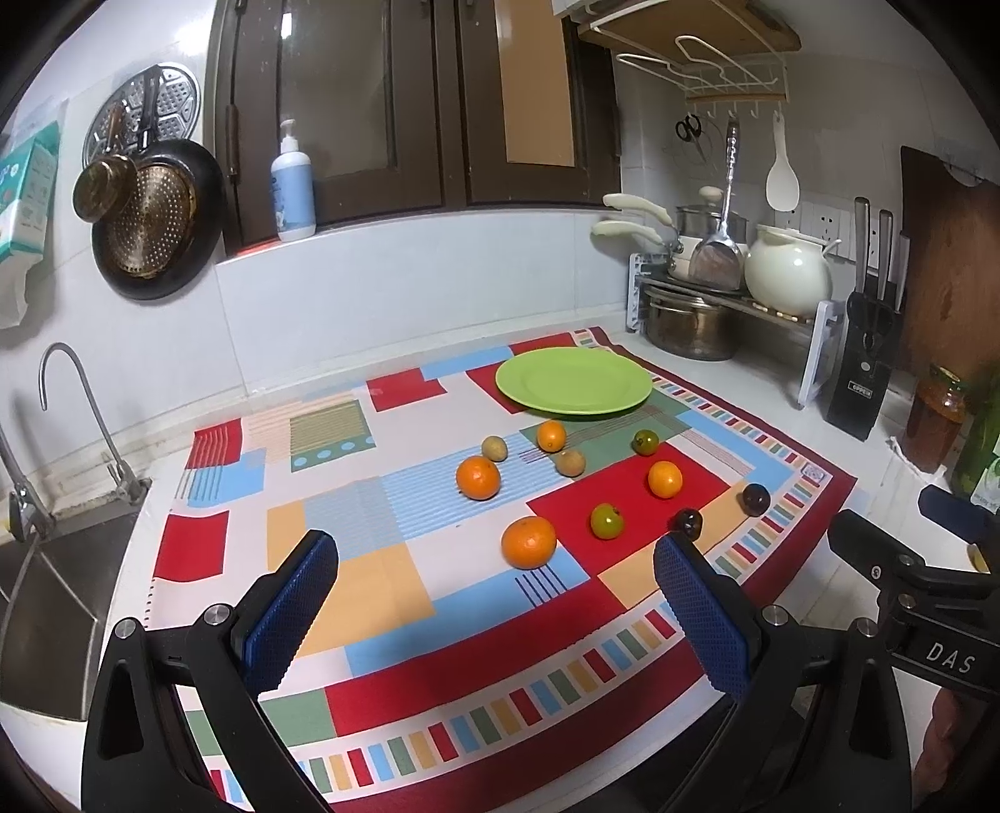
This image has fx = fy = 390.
Estimate the orange seen at [529, 537]'s real width, not how big it looks in the image. Answer: approximately 4.0 centimeters
Which one's further back, the green plate or the orange seen at [529, 537]? Answer: the green plate
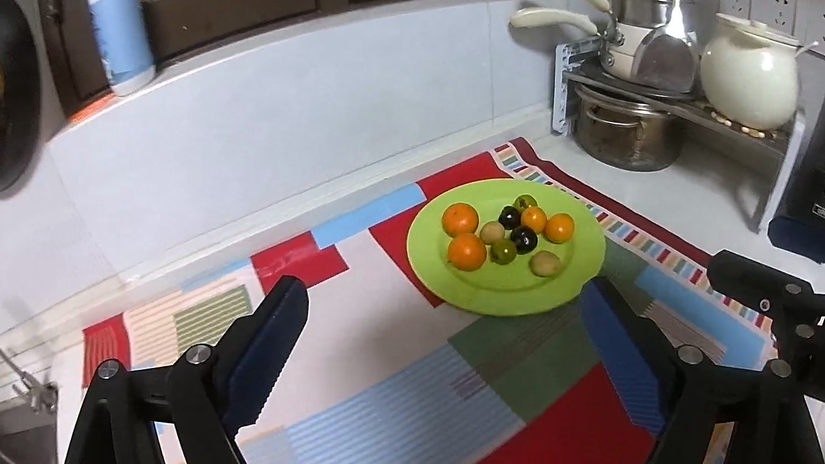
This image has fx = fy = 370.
Estimate the green plate's real width, not how big it looks in the image. Answer: approximately 21.8 centimeters
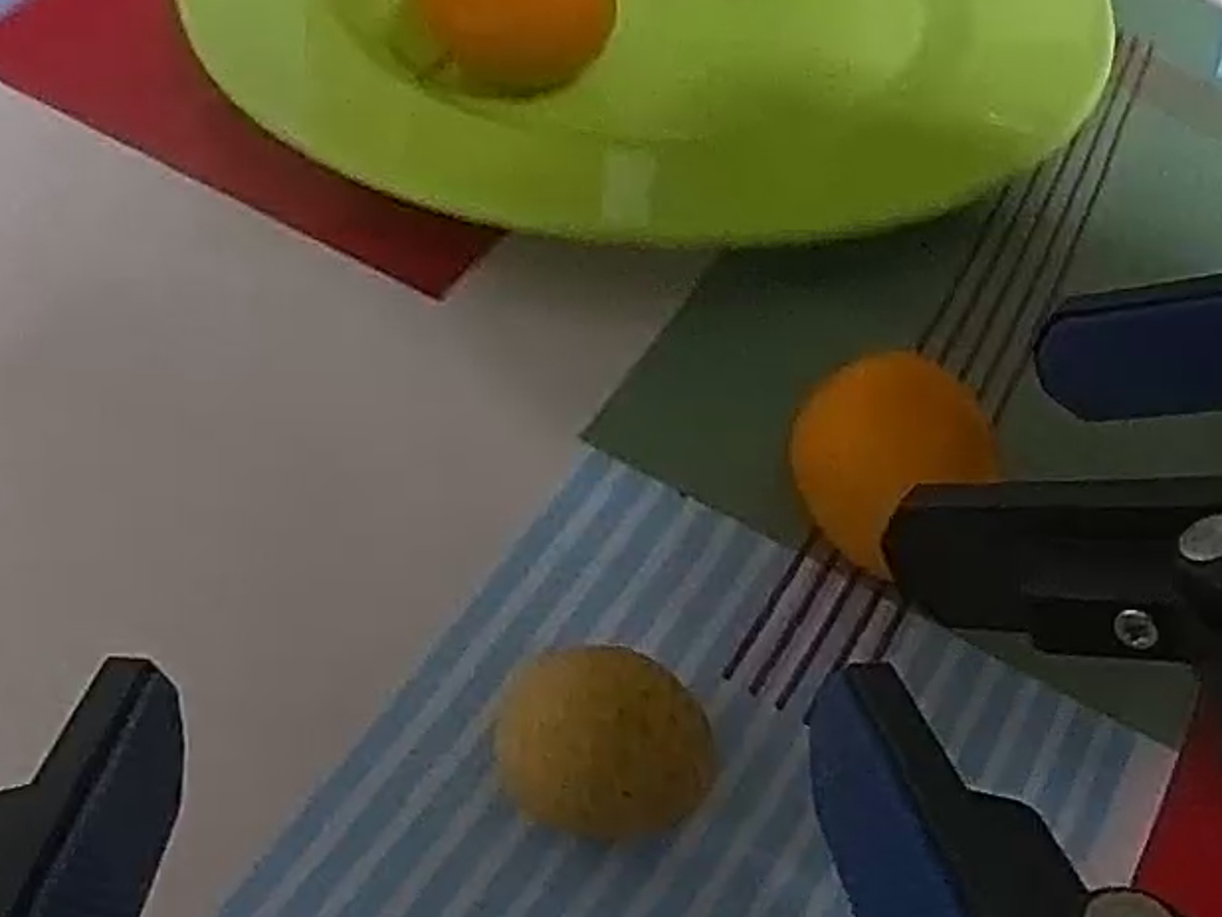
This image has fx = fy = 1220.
Estimate the yellowish fruit seen at [603, 737]'s real width, not how big it looks in the image. Answer: approximately 2.8 centimeters
